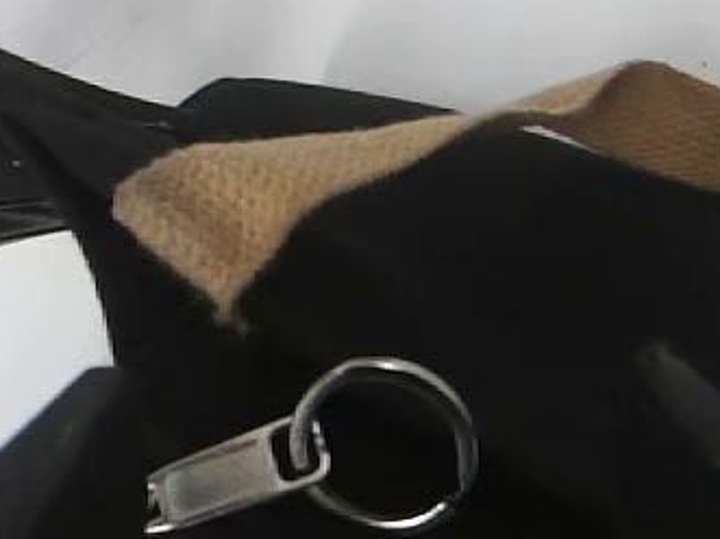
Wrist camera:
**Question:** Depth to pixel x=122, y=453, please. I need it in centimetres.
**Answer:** around 11 centimetres

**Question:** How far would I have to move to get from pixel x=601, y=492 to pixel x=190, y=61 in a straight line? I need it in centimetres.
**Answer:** around 25 centimetres

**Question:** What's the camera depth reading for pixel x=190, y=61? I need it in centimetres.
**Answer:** around 34 centimetres

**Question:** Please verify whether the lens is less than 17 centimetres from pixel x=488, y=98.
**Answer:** no

